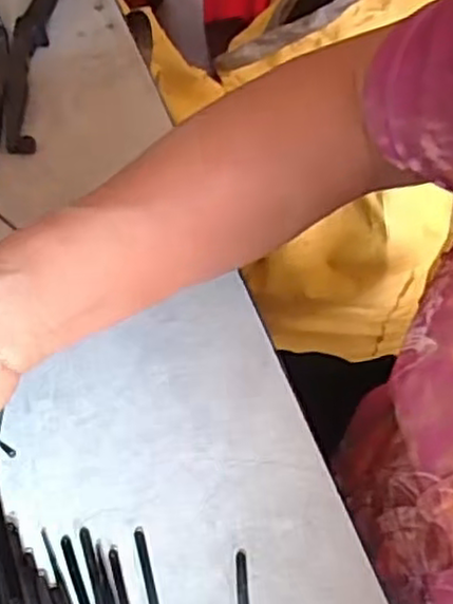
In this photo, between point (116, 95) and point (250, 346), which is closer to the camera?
point (250, 346)

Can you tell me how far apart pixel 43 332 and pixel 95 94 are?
0.213m

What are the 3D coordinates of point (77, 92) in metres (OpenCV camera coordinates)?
(-0.088, -0.123, 0.425)

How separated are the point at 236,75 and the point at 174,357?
411mm

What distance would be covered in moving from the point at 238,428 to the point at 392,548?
90 millimetres

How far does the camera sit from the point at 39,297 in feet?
0.824

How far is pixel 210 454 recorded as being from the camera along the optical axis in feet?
1.052

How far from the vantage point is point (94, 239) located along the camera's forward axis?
0.879 ft

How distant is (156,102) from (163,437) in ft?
0.662

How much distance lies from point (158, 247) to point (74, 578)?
0.138 m

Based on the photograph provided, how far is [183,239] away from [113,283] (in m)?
0.033

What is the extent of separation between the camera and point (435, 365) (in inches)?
10.47

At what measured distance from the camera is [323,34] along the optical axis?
0.666 m

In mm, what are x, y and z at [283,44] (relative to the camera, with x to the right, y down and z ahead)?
(47, -226, 666)

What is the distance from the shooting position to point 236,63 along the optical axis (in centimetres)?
67.7

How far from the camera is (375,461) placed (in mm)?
441

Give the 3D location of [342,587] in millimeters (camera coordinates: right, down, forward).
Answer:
(44, 112, 295)

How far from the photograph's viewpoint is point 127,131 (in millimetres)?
416

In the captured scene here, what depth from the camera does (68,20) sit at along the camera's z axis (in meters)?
0.452
